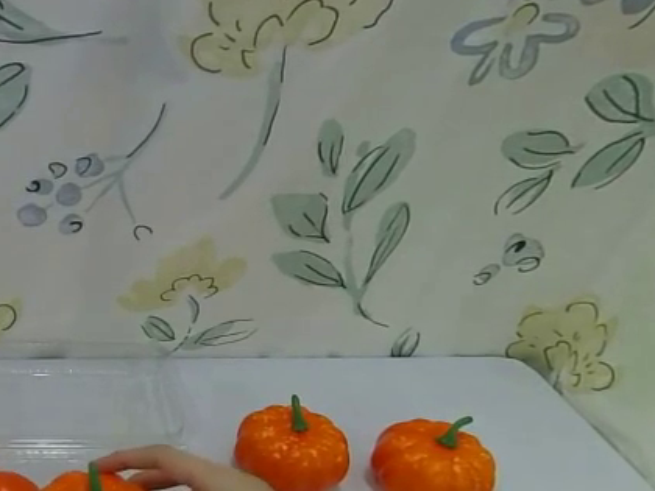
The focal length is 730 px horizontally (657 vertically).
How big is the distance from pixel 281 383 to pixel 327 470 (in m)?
0.160

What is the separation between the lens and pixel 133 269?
1.986 feet

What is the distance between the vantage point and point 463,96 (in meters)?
0.634

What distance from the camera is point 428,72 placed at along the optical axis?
0.611 meters

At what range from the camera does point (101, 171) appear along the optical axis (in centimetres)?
55.2

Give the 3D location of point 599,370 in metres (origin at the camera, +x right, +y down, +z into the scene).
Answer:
(0.227, 0.127, 0.753)

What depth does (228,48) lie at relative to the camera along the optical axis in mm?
530

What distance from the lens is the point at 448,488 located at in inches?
21.98

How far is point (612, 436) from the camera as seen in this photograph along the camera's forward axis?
2.426 ft

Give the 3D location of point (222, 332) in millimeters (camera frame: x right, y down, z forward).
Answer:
(-90, 87, 680)

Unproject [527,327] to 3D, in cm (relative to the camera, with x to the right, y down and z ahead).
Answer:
(18.4, 9.2, 81.2)

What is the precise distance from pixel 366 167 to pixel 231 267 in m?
0.137

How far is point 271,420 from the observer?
558 millimetres

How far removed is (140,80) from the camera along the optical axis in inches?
20.48
